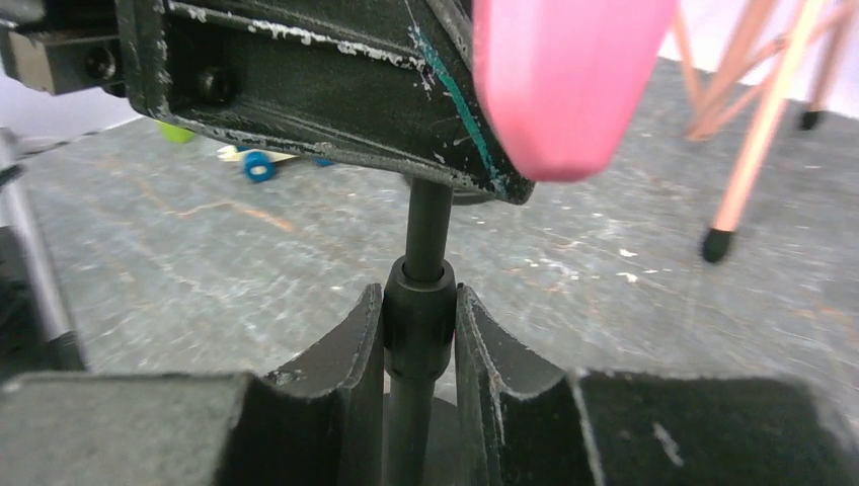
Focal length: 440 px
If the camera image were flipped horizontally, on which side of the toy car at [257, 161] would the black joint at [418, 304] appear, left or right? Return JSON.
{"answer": "left"}

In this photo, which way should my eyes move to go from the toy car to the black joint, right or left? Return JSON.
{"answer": "right"}

